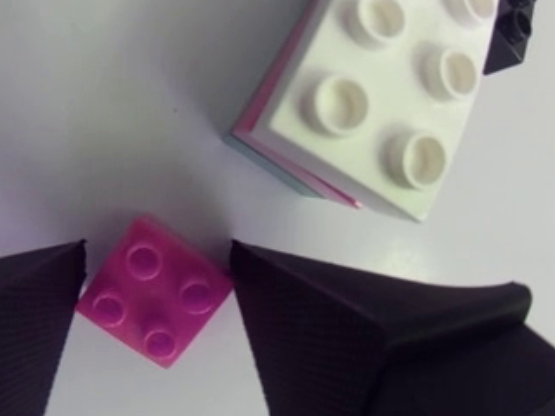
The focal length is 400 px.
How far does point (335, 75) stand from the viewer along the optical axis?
5.5 centimetres

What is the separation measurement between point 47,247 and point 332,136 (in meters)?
0.095

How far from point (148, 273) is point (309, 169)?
0.196 ft

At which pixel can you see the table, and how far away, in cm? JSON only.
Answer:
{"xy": [58, 65], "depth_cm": 10.3}

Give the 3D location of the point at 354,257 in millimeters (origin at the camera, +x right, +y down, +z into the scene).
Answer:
(26, 17, 130)

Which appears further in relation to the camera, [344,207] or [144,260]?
[344,207]

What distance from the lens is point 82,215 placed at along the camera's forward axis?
0.356 feet

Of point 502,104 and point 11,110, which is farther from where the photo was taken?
point 502,104

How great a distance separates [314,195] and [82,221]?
0.070 meters

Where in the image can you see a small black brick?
[512,4]

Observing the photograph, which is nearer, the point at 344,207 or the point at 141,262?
the point at 141,262

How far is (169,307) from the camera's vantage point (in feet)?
0.349

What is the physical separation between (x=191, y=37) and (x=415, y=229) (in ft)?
0.325

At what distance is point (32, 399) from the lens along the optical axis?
0.083 m

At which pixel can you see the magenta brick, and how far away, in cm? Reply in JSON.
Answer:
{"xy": [155, 290], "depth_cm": 10.5}

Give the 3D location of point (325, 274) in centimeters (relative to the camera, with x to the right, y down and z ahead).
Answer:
(1.2, 1.6, 9.4)

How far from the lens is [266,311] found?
10.5cm

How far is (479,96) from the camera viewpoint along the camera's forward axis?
13.9 centimetres

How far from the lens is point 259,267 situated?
0.355 feet

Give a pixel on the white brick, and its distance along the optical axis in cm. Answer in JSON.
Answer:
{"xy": [387, 47], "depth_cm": 5.8}

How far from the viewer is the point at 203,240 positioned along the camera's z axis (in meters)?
0.117
